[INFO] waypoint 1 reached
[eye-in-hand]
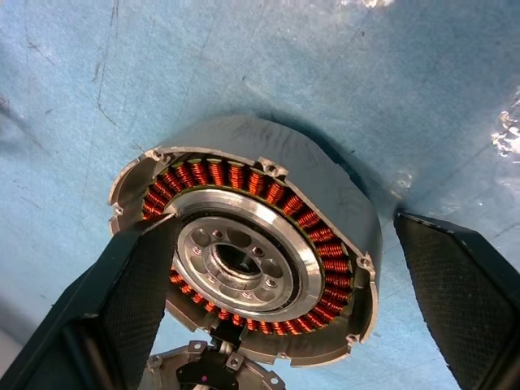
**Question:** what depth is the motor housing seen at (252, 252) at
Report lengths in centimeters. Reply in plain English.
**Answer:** I'd say 10.3 centimeters.

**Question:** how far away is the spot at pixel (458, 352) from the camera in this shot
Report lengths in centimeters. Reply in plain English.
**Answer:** About 7.3 centimeters from the camera.

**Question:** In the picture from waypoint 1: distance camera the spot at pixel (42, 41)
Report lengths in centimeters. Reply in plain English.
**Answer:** The camera is 12.7 centimeters from the spot at pixel (42, 41).

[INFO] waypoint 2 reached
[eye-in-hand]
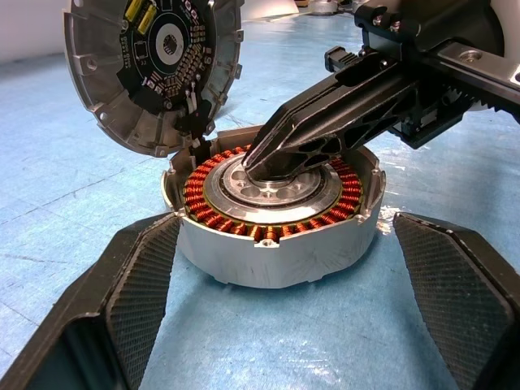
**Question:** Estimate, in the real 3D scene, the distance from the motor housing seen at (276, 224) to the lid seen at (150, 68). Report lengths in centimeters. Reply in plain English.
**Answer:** ~7.9 centimeters

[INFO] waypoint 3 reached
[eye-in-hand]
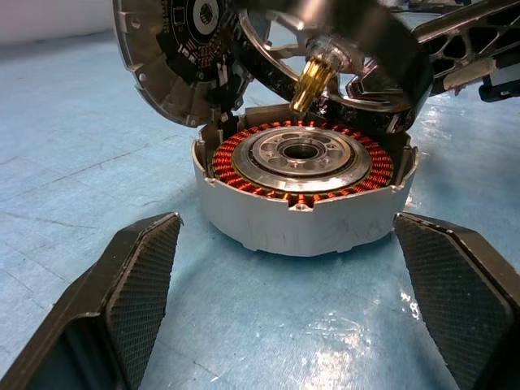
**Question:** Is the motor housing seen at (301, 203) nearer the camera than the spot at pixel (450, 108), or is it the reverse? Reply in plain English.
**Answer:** The motor housing seen at (301, 203) is closest.

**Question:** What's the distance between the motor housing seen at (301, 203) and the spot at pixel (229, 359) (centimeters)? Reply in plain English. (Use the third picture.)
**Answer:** About 5.5 centimeters.

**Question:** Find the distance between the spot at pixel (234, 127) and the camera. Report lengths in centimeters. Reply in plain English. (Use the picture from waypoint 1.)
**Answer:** The camera is 8.9 centimeters from the spot at pixel (234, 127).

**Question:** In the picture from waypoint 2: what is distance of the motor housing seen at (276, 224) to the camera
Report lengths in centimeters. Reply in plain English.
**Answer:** Approximately 11.8 centimeters.

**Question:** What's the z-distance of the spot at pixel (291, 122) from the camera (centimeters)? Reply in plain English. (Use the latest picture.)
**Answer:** I'd estimate 17.6 centimeters.

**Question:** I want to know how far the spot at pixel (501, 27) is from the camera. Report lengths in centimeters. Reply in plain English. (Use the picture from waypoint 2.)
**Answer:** That's 11.0 centimeters.

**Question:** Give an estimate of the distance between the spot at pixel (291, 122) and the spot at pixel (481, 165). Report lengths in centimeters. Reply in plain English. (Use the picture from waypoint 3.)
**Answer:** My estimate is 11.7 centimeters.

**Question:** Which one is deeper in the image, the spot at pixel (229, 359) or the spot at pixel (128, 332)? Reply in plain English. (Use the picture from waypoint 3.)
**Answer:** I think the spot at pixel (229, 359).

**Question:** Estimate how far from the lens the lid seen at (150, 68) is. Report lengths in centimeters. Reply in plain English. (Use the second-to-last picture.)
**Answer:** Roughly 12.7 centimeters.

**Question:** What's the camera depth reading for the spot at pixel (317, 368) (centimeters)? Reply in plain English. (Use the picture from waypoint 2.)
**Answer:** Estimated at 10.0 centimeters.

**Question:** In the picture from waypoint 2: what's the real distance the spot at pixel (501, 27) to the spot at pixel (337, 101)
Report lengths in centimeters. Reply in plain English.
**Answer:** I'd say 6.0 centimeters.

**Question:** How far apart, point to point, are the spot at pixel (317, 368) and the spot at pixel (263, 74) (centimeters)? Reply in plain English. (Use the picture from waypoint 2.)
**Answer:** That's roughly 37.8 centimeters.

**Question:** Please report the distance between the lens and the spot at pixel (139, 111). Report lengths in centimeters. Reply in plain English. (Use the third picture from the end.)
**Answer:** Around 12.7 centimeters.

